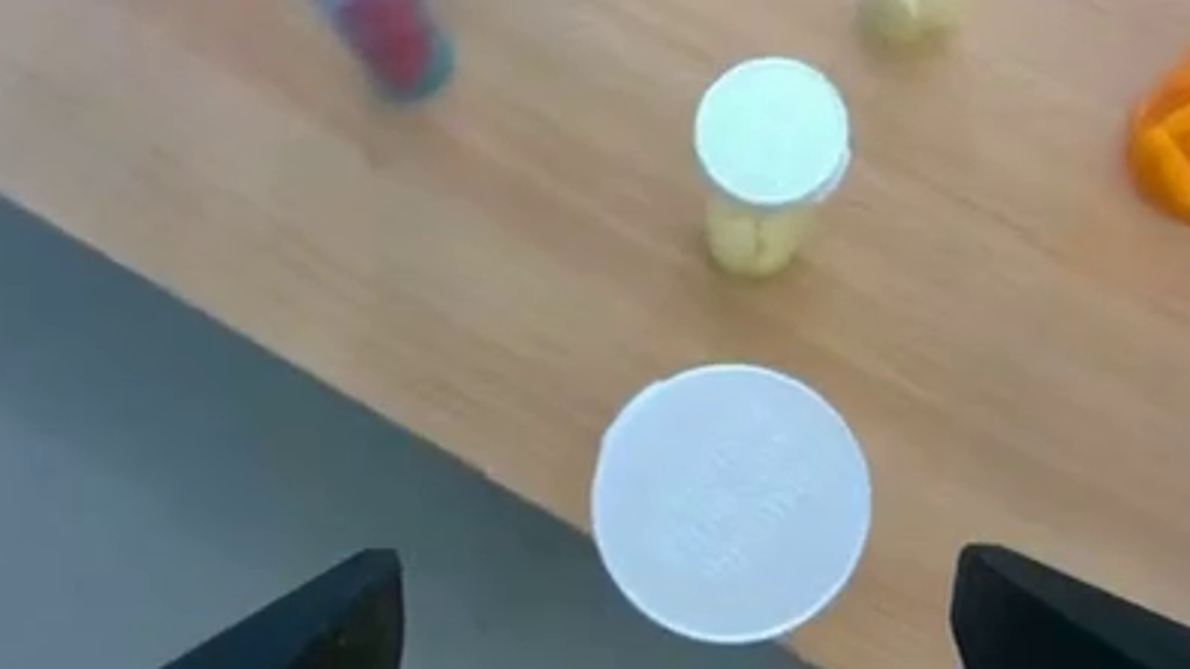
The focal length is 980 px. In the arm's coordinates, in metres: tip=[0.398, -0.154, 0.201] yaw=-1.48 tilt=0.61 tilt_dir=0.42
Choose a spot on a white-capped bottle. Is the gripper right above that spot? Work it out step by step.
White-capped bottle: pixel (733, 504)
Going straight down, the gripper lands at: (735, 615)
Error right in the picture ≈ 0.001 m
Error up in the picture ≈ 0.017 m
Picture right, in the arm's axes = (cos(yaw), sin(yaw)) = (cos(-1.48), sin(-1.48)) = (0.091, -0.996)
Picture up, in the arm's axes = (-sin(yaw), cos(yaw)) = (0.996, 0.091)
Move = error right × picture right + error up × picture up = 0.001 × (0.091, -0.996) + 0.017 × (0.996, 0.091) = (0.017, 0.001) m
New position = tip + move = (0.398, -0.154) + (0.017, 0.001) = (0.415, -0.153) m
Distance to move = √(0.017² + 0.001²) = 0.017 m
Lined up (within 0.02 m)? 0.017 < 0.02, so yes
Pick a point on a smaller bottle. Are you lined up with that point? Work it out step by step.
Smaller bottle: pixel (766, 152)
Going straight down, the gripper lands at: (735, 615)
Error right in the picture ≈ 0.008 m
Error up in the picture ≈ 0.078 m
Picture right, in the arm's axes = (cos(yaw), sin(yaw)) = (cos(-1.48), sin(-1.48)) = (0.091, -0.996)
Picture up, in the arm's axes = (-sin(yaw), cos(yaw)) = (0.996, 0.091)
Move = error right × picture right + error up × picture up = 0.008 × (0.091, -0.996) + 0.078 × (0.996, 0.091) = (0.078, -0.001) m
New position = tip + move = (0.398, -0.154) + (0.078, -0.001) = (0.476, -0.155) m
Distance to move = √(0.078² + (-0.001)²) = 0.078 m
Lined up (within 0.02 m)? 0.078 ≥ 0.02, so no
